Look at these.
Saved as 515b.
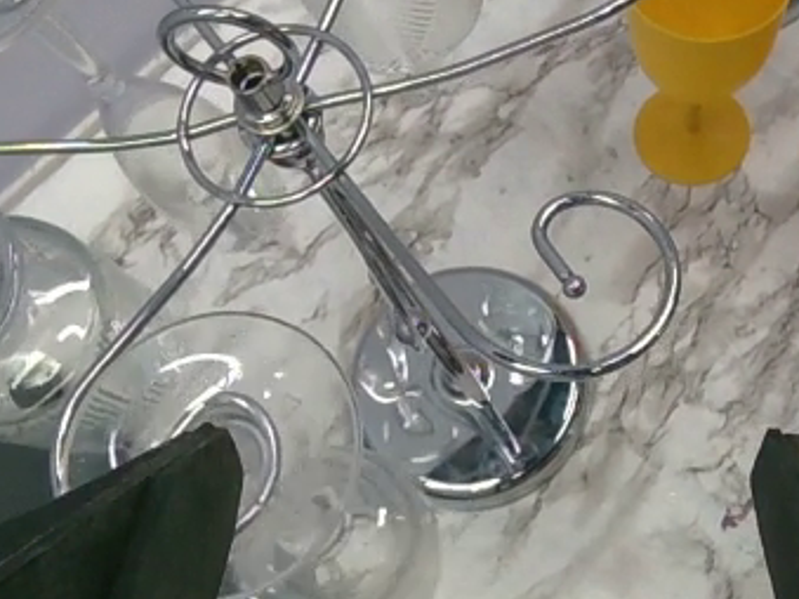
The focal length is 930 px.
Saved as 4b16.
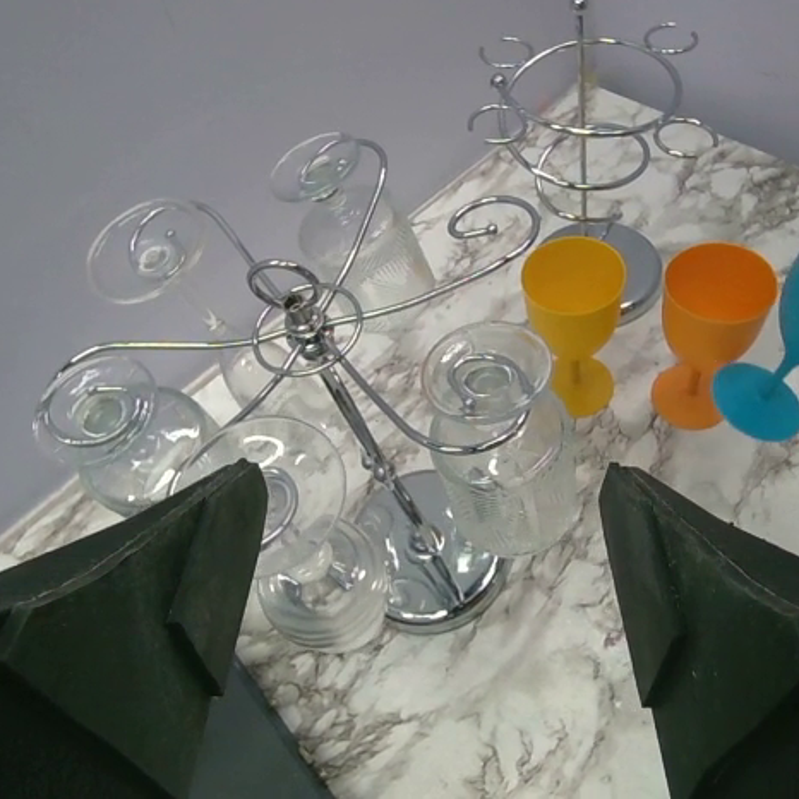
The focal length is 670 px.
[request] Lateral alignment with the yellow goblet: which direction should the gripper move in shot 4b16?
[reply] right
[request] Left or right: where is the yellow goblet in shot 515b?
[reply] right
